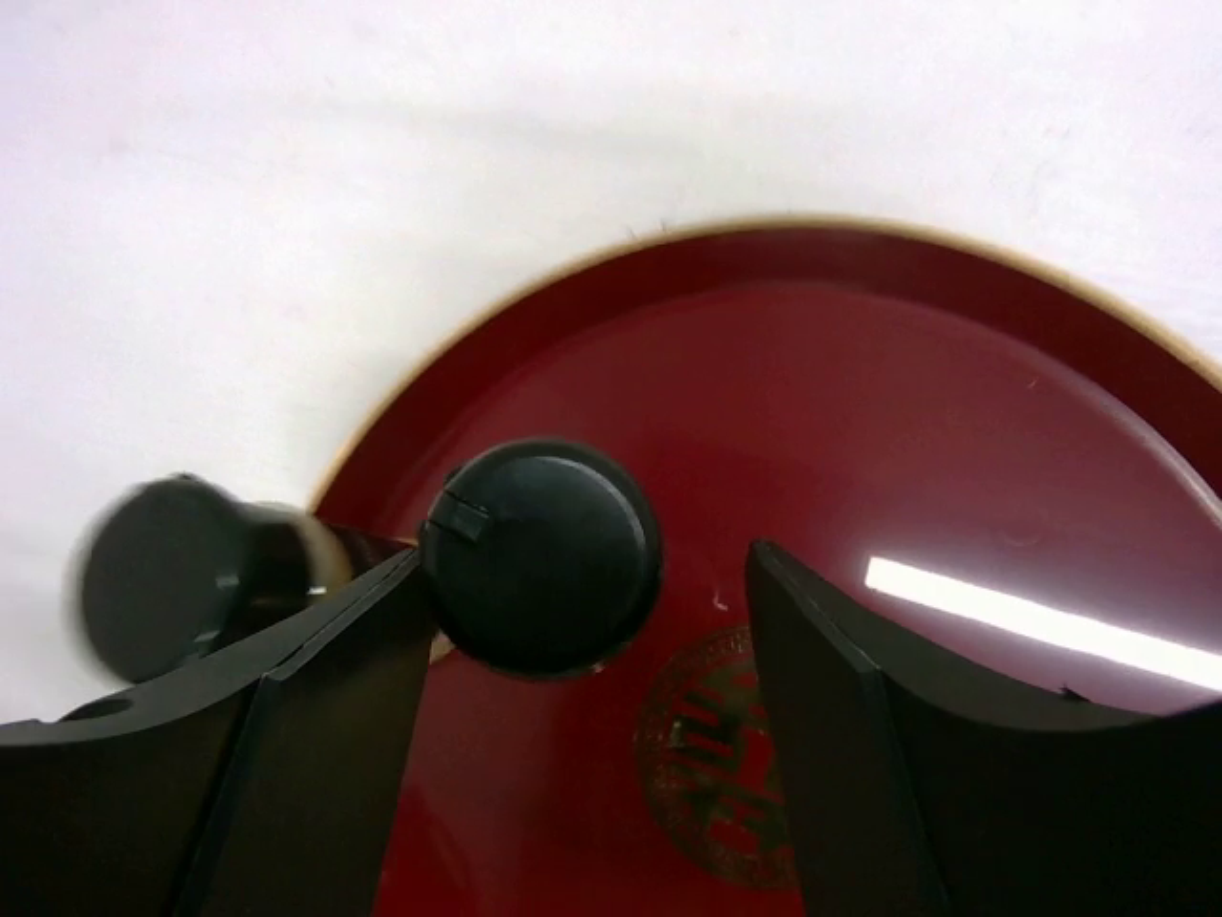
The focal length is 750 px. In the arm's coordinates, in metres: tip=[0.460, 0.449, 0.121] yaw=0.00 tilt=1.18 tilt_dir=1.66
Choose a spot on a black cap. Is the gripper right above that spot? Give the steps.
Black cap: at (541, 543)
Spot straight below the gripper: (589, 562)
Offset right in the picture ≈ -0.003 m
Offset up in the picture ≈ 0.000 m
Picture right, in the arm's axes = (cos(yaw), sin(yaw)) = (cos(0.00), sin(0.00)) = (1.000, 0.000)
Picture up, in the arm's axes = (-sin(yaw), cos(yaw)) = (0.000, 1.000)
Move = offset right · picture right + offset up · picture up = -0.003 · (1.000, 0.000) + 0.000 · (0.000, 1.000) = (-0.003, 0.000) m
Goal = tip + move = (0.460, 0.449) + (-0.003, 0.000) = (0.457, 0.449) m
Distance to move = √((-0.003)² + 0.000²) = 0.003 m
Lined up (within 0.02 m)? 0.003 < 0.02, so yes
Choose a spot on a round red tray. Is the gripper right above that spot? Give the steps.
Round red tray: at (909, 409)
Spot straight below the gripper: (589, 562)
Offset right in the picture ≈ 0.077 m
Offset up in the picture ≈ 0.054 m
Picture right, in the arm's axes = (cos(yaw), sin(yaw)) = (cos(0.00), sin(0.00)) = (1.000, 0.000)
Picture up, in the arm's axes = (-sin(yaw), cos(yaw)) = (0.000, 1.000)
Move = offset right · picture right + offset up · picture up = 0.077 · (1.000, 0.000) + 0.054 · (0.000, 1.000) = (0.077, 0.054) m
Goal = tip + move = (0.460, 0.449) + (0.077, 0.054) = (0.537, 0.503) m
Distance to move = √(0.077² + 0.054²) = 0.094 m
Lined up (within 0.02 m)? 0.094 ≥ 0.02, so no
